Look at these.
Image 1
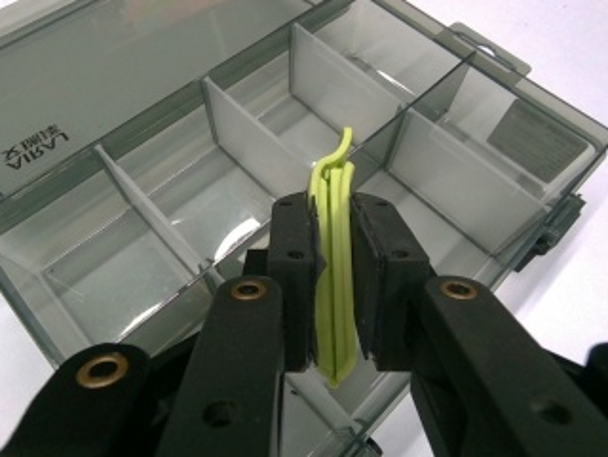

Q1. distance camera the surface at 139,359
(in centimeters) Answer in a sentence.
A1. It's roughly 6.1 cm from the lens.

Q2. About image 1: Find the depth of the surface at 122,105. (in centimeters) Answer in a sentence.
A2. It's about 20.0 cm away.

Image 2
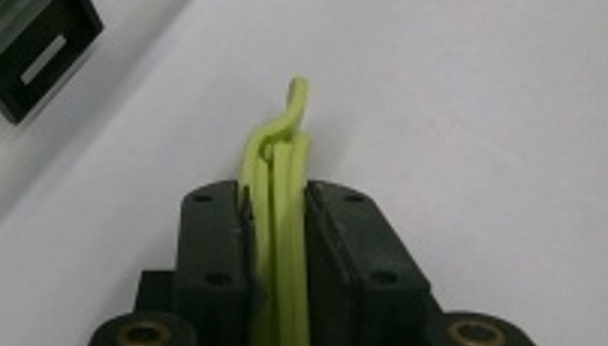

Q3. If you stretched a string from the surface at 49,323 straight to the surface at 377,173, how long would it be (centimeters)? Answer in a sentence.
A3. It comes to 6.6 cm.

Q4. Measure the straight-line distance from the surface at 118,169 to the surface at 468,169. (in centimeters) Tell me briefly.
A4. approx 6.7 cm

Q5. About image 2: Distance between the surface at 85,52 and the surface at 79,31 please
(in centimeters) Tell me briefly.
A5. Best guess: 0.8 cm.

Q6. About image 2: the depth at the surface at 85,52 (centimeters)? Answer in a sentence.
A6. It's 13.4 cm away.

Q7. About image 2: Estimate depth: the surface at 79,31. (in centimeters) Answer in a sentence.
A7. The camera is 12.7 cm from the surface at 79,31.

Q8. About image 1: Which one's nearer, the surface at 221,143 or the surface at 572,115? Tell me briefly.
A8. The surface at 572,115, it seems.

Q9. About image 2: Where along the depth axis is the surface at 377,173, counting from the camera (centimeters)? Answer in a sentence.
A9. The surface at 377,173 sits about 12.8 cm away.

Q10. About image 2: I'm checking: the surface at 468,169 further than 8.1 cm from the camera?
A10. yes

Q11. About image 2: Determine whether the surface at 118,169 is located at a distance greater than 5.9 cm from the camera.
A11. yes

